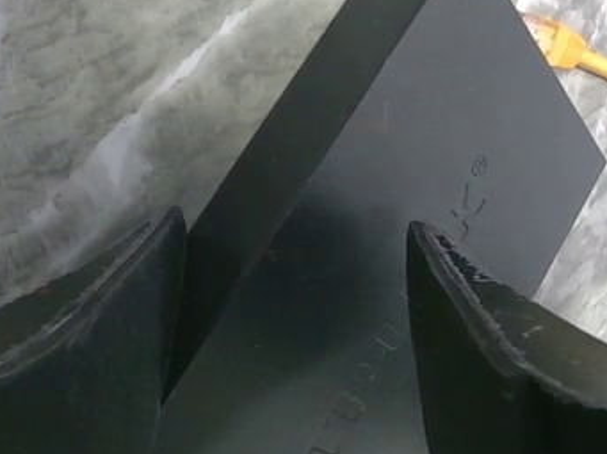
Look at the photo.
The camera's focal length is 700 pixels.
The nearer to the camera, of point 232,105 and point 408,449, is point 232,105.
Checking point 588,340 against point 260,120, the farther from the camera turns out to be point 260,120.
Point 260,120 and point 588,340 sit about 0.095m from each other.
